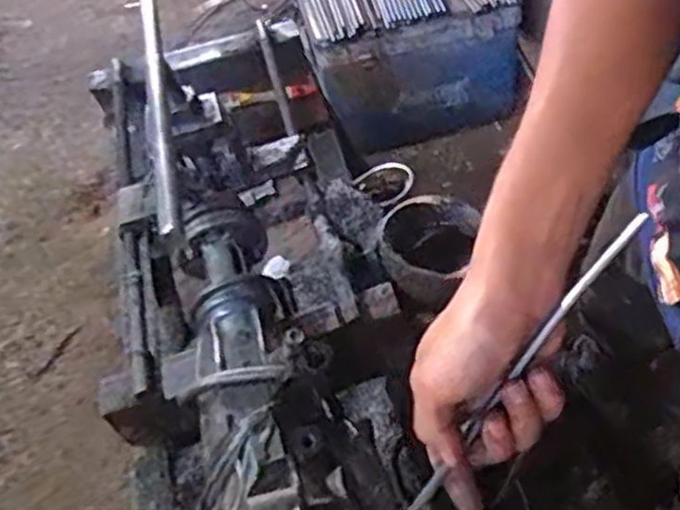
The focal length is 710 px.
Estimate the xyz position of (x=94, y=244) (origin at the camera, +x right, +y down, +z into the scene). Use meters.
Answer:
(-0.576, -0.038, 1.857)

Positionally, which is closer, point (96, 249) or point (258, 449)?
point (258, 449)

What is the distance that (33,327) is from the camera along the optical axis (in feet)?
5.702

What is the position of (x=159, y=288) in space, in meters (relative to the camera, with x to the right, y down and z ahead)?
(-0.201, 0.033, 0.882)

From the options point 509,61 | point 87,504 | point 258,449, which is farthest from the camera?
point 509,61

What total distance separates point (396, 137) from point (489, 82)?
265 mm

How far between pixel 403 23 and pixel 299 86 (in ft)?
1.960

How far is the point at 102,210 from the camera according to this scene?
1.902m

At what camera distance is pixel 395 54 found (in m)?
1.570

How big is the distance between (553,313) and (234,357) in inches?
13.40

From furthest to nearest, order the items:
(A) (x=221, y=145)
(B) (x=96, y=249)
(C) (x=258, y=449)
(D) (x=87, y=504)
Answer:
(B) (x=96, y=249), (D) (x=87, y=504), (A) (x=221, y=145), (C) (x=258, y=449)

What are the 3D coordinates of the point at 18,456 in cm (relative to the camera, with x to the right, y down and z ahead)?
(-60.2, 37.5, 156.9)

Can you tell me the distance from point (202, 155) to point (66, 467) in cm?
97.2

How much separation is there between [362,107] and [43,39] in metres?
1.252

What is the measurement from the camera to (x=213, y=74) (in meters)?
1.032

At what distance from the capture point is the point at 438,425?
0.385m

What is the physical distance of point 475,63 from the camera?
1614 mm

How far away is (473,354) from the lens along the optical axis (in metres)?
0.364

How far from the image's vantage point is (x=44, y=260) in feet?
6.102

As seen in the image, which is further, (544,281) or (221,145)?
(221,145)

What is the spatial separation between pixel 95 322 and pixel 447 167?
0.868 meters

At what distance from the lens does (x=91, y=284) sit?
176.2cm

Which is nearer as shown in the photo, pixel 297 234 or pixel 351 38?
pixel 351 38
